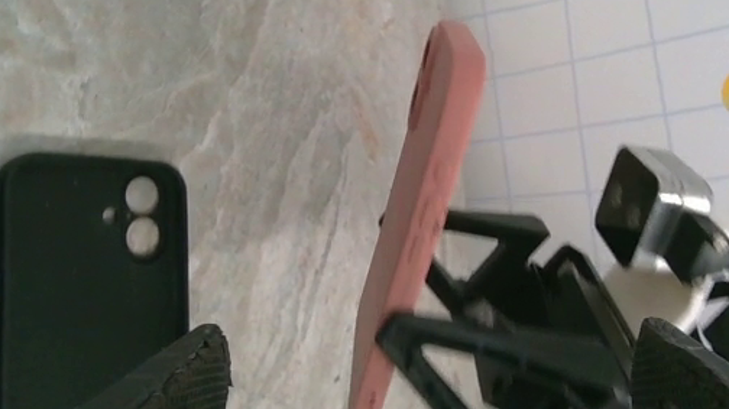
With x increasing rightward, is the step dx from the image centre to the black cased phone positive? no
Should the operator aim the camera further right or left to push the black cased phone out of the frame sooner? right
